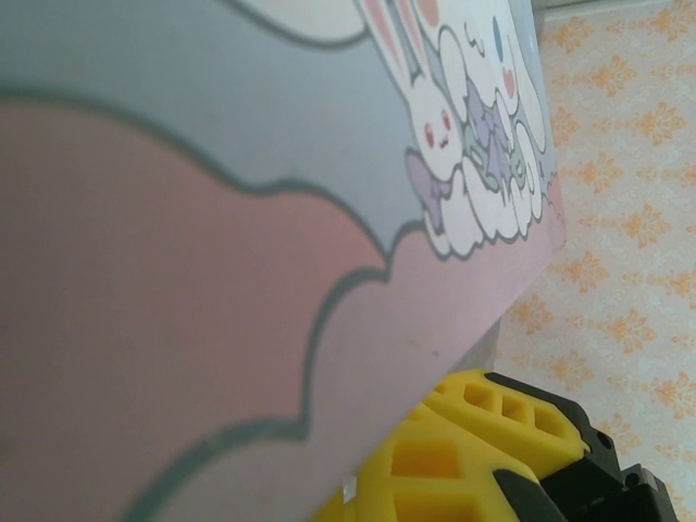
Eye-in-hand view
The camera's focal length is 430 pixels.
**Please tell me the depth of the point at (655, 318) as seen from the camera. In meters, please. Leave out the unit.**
0.557

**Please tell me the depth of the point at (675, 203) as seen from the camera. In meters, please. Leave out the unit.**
0.558

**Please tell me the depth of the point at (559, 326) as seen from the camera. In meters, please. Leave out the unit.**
0.613

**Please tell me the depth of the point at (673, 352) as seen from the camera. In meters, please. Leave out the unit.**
0.544

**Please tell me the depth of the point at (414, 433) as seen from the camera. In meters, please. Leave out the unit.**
0.073

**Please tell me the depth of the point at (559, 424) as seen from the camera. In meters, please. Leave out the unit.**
0.142

